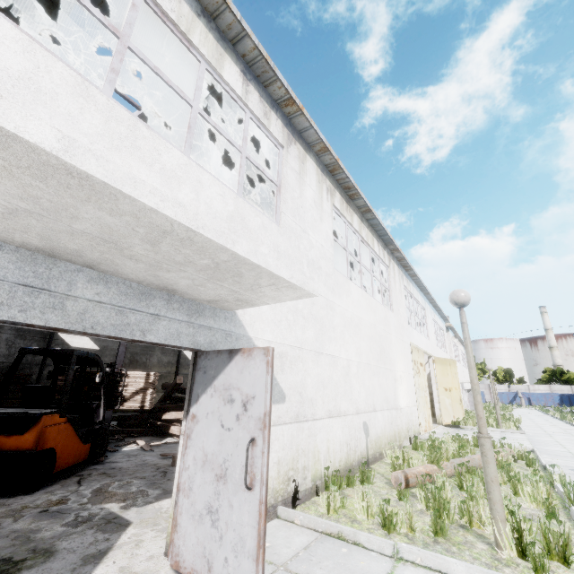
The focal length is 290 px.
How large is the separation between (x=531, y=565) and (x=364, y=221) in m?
9.29

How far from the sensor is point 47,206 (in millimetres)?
1818

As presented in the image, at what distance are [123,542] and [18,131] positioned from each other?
4.30 metres

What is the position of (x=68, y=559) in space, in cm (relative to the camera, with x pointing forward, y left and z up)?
(301, 229, -286)

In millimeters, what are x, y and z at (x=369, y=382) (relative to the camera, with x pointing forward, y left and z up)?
(8391, -2399, -2793)

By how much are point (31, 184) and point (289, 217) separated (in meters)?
4.87

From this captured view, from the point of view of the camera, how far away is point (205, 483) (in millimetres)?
2990

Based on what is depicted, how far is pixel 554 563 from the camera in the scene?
339 cm

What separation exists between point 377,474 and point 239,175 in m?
7.23

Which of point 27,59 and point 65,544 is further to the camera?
point 65,544

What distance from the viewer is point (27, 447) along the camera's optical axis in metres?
4.71

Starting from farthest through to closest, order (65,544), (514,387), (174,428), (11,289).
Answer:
(514,387) → (174,428) → (65,544) → (11,289)

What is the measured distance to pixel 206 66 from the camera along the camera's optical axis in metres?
4.84

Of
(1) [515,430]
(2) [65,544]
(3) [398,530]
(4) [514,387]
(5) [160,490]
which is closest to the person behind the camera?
(2) [65,544]

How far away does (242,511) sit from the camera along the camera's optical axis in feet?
8.71

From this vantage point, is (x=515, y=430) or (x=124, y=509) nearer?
(x=124, y=509)

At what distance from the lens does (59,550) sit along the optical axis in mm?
3166

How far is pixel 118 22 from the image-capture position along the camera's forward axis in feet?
17.5

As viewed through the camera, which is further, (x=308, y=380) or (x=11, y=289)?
(x=308, y=380)

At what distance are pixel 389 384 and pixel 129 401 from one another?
8127 mm

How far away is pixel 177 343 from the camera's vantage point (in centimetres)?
345

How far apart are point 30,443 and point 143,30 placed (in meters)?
7.59

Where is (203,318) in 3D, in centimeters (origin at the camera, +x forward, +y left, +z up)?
(383, 112, -43)
